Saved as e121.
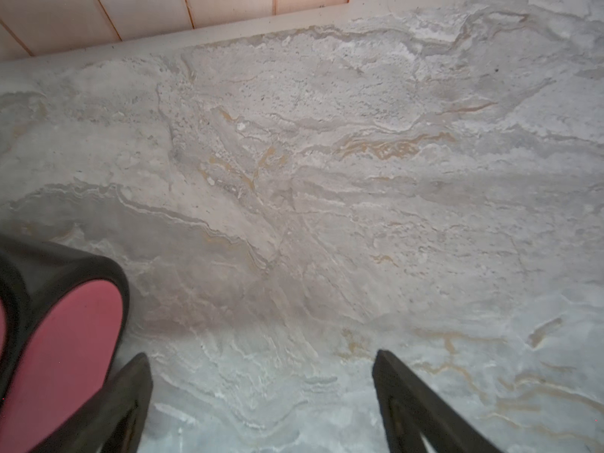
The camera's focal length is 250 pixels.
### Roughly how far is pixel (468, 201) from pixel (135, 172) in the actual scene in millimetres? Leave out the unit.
217

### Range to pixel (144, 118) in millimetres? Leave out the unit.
166

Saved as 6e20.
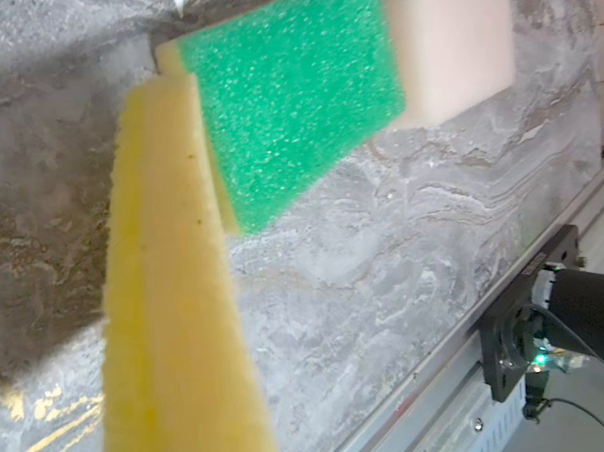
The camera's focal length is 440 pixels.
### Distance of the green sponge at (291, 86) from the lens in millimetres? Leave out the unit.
170

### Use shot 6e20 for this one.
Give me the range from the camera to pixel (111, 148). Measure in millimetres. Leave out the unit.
136

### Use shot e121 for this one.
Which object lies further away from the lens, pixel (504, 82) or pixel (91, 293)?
pixel (504, 82)

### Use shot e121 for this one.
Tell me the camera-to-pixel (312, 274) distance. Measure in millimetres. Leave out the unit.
154

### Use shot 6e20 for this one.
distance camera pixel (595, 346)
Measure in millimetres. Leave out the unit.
409

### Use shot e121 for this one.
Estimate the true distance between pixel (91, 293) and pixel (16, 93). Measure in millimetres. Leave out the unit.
187

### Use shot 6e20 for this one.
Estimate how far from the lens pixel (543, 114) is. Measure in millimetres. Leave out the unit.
441

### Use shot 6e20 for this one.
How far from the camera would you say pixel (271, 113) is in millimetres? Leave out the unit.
163

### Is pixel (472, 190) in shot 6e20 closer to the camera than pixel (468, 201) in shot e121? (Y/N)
N.

